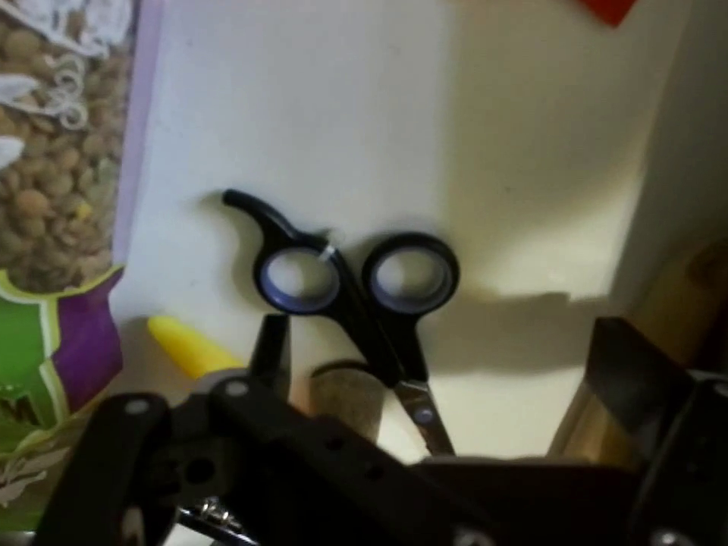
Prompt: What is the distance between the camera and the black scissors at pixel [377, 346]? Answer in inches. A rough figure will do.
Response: about 7 in

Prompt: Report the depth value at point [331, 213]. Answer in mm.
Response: about 158 mm

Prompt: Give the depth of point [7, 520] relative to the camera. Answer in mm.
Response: about 170 mm

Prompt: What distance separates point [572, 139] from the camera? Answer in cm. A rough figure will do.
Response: about 15 cm

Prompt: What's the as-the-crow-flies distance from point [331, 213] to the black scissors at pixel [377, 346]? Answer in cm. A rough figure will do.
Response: about 5 cm

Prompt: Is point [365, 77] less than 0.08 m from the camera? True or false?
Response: false

